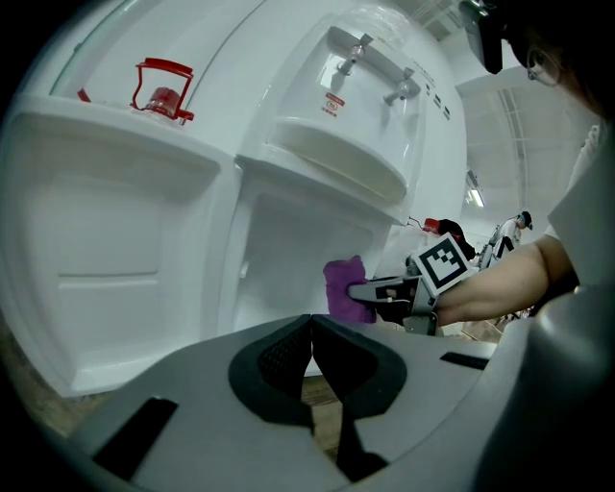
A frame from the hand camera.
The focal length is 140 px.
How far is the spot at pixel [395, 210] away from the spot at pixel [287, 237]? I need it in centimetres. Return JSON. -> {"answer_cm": 18.4}
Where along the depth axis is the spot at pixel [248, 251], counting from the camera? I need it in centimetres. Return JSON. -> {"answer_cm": 22.2}
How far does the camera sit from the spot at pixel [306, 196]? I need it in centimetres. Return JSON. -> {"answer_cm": 20.8}
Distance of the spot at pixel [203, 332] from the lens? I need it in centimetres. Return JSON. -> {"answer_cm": 18.2}
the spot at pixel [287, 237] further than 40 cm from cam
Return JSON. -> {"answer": false}
